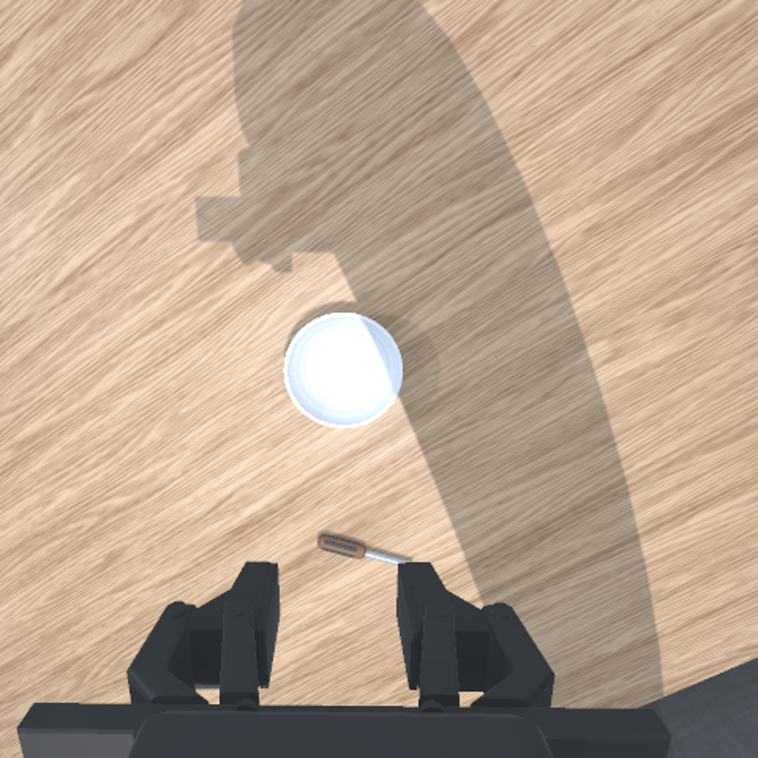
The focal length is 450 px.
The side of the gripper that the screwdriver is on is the right.
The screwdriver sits 42.4 cm from the camera.
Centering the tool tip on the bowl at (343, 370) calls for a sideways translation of 0.6 cm to the right.
